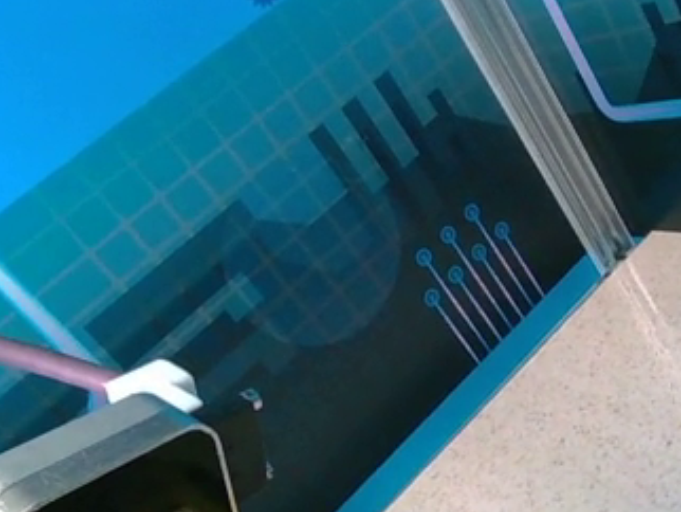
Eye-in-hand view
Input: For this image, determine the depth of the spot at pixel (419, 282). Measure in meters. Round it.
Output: 0.85
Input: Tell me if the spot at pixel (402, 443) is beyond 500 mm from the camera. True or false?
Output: true
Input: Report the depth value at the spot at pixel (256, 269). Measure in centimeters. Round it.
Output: 78
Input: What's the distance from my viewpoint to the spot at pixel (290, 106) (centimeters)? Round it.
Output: 79
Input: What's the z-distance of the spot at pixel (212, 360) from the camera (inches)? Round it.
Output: 30
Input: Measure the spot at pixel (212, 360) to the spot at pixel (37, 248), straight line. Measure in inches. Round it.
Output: 7
